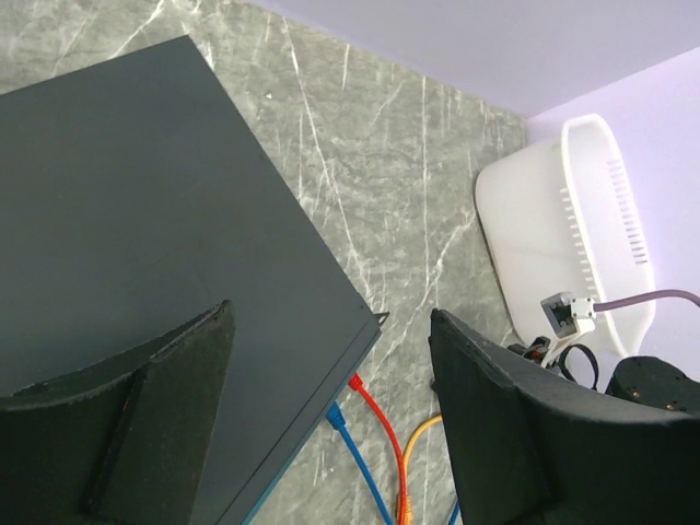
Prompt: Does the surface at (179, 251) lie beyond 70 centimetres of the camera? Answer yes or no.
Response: no

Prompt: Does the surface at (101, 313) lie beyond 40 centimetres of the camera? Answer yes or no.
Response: no

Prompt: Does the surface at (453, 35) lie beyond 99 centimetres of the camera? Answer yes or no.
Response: no

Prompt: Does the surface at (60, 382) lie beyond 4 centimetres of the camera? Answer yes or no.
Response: yes

